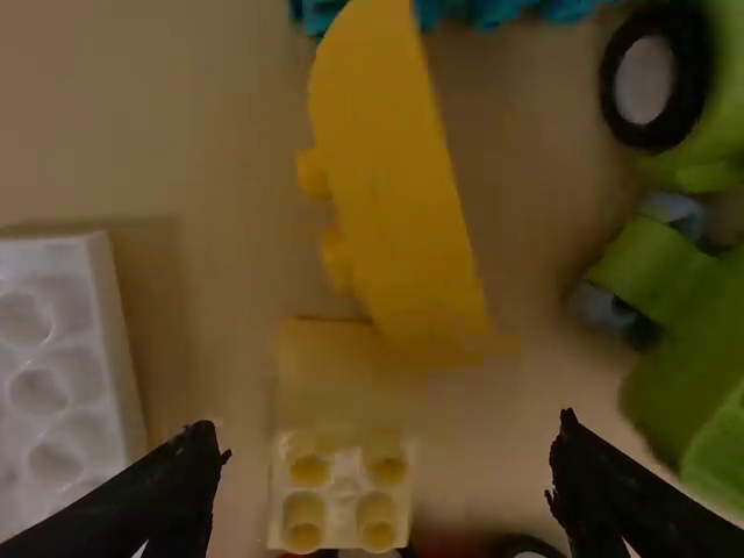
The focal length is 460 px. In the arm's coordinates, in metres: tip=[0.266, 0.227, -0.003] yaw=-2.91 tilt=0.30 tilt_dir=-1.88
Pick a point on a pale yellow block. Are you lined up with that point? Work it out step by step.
Pale yellow block: pixel (341, 494)
Where the gripper would land: (371, 403)
Error right in the picture ≈ -0.009 m
Error up in the picture ≈ -0.020 m
Picture right, in the arm's axes = (cos(yaw), sin(yaw)) = (cos(-2.91), sin(-2.91)) = (-0.973, -0.230)
Picture up, in the arm's axes = (-sin(yaw), cos(yaw)) = (0.230, -0.973)
Move = error right * picture right + error up * picture up = -0.009 * (-0.973, -0.230) + (-0.020) * (0.230, -0.973) = (0.004, 0.022) m
Goal = tip + move = (0.266, 0.227) + (0.004, 0.022) = (0.270, 0.249) m
Distance to move = sqrt(0.004^2 + 0.022^2) = 0.022 m
Lined up (within 0.02 m)? 0.022 >= 0.02, so no
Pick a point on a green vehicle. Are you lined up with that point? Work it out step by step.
Green vehicle: pixel (685, 326)
Where the gripper would land: (371, 403)
Error right in the picture ≈ 0.065 m
Error up in the picture ≈ 0.024 m
Picture right, in the arm's axes = (cos(yaw), sin(yaw)) = (cos(-2.91), sin(-2.91)) = (-0.973, -0.230)
Picture up, in the arm's axes = (-sin(yaw), cos(yaw)) = (0.230, -0.973)
Move = error right * picture right + error up * picture up = 0.065 * (-0.973, -0.230) + 0.024 * (0.230, -0.973) = (-0.058, -0.038) m
Goal = tip + move = (0.266, 0.227) + (-0.058, -0.038) = (0.208, 0.189) m
Distance to move = sqrt((-0.058)^2 + (-0.038)^2) = 0.069 m
Lined up (within 0.02 m)? 0.069 >= 0.02, so no
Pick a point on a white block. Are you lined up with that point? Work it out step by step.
White block: pixel (58, 371)
Where the gripper would land: (371, 403)
Error right in the picture ≈ -0.070 m
Error up in the picture ≈ 0.013 m
Picture right, in the arm's axes = (cos(yaw), sin(yaw)) = (cos(-2.91), sin(-2.91)) = (-0.973, -0.230)
Picture up, in the arm's axes = (-sin(yaw), cos(yaw)) = (0.230, -0.973)
Move = error right * picture right + error up * picture up = -0.070 * (-0.973, -0.230) + 0.013 * (0.230, -0.973) = (0.071, 0.003) m
Goal = tip + move = (0.266, 0.227) + (0.071, 0.003) = (0.337, 0.230) m
Distance to move = sqrt(0.071^2 + 0.003^2) = 0.071 m
Lined up (within 0.02 m)? 0.071 >= 0.02, so no
